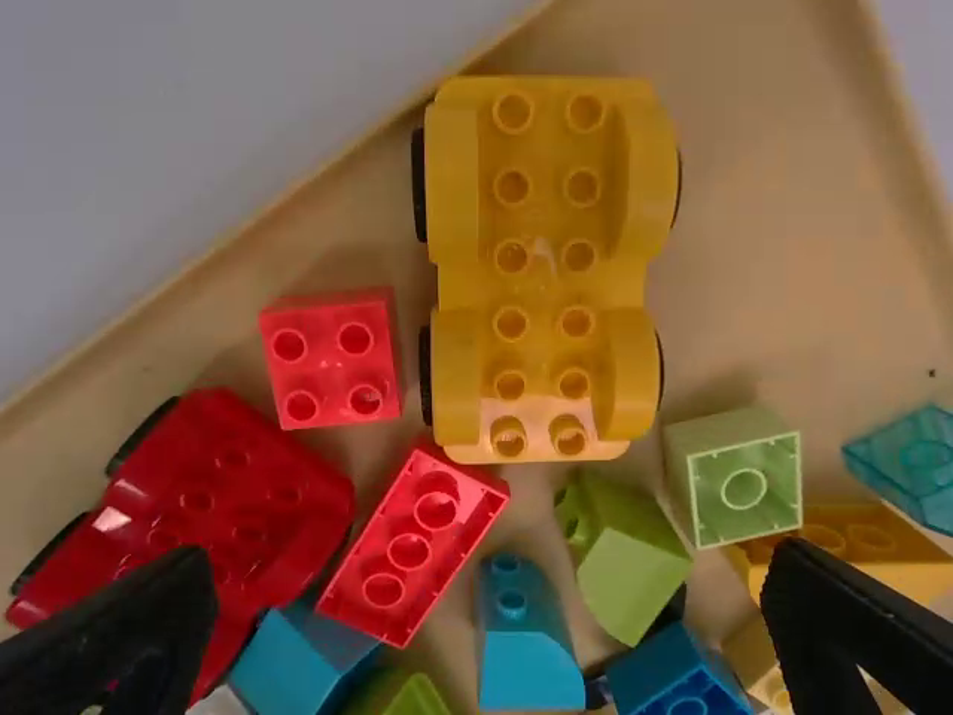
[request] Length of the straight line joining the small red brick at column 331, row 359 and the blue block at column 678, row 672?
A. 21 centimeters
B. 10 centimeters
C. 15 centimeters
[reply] C. 15 centimeters
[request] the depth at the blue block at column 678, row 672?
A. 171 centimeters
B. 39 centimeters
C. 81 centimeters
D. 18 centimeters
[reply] D. 18 centimeters
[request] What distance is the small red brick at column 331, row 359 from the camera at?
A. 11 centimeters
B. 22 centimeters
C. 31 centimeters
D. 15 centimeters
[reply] D. 15 centimeters
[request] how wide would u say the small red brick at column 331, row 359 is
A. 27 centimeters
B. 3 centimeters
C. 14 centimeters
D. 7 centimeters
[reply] B. 3 centimeters
